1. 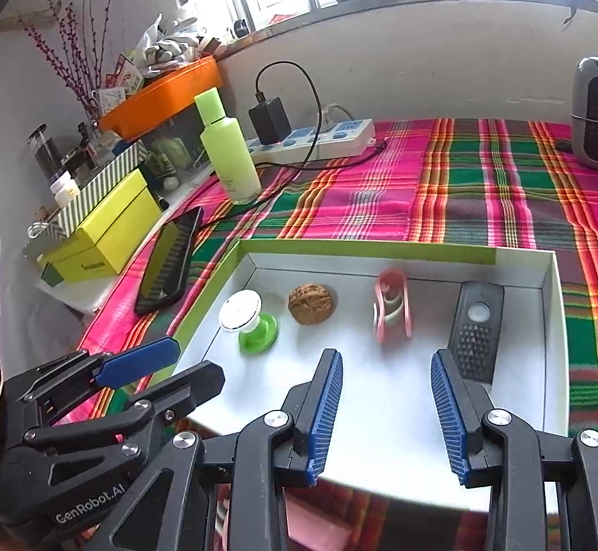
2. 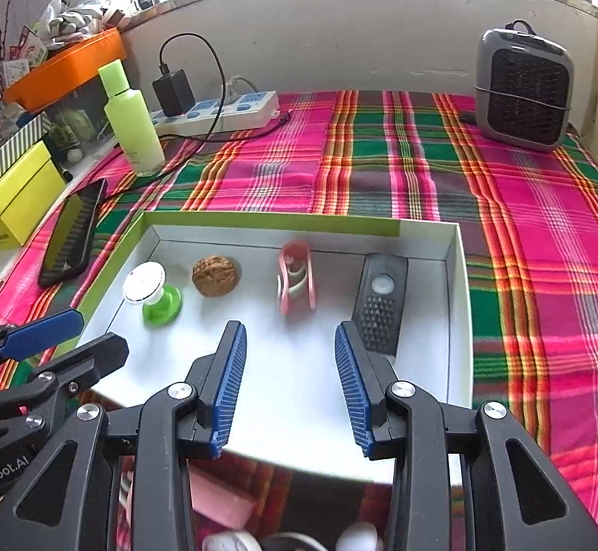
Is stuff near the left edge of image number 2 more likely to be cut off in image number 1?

No.

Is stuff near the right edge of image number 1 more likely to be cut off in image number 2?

No.

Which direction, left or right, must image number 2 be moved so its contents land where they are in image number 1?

Right.

